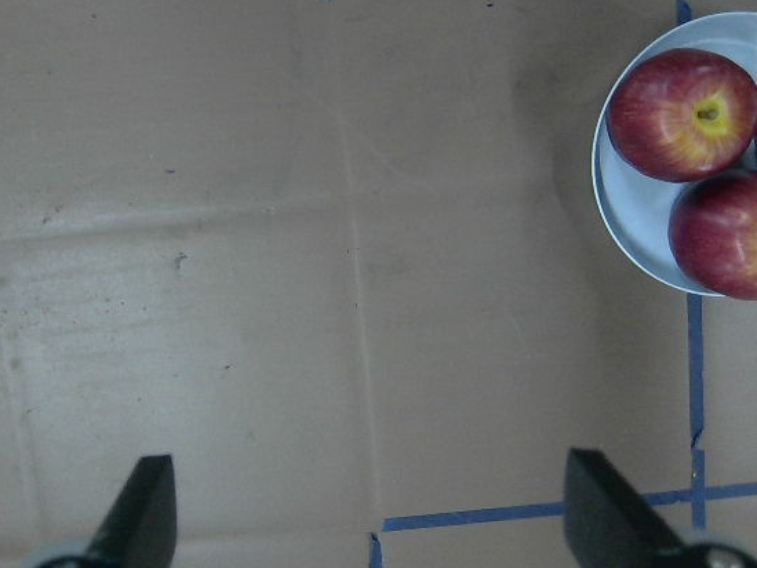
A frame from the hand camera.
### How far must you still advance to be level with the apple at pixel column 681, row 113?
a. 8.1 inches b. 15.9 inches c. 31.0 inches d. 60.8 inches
a.

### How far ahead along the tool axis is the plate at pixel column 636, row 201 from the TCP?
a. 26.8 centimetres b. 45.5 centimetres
a.

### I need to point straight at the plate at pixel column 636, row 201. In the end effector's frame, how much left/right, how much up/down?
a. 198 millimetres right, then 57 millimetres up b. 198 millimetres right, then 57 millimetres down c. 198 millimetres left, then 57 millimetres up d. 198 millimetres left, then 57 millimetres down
a.

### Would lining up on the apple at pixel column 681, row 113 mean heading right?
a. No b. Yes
b.

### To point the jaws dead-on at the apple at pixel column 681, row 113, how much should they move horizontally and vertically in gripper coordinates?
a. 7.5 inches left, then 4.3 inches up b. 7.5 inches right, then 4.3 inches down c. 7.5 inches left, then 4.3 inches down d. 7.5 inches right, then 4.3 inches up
d.

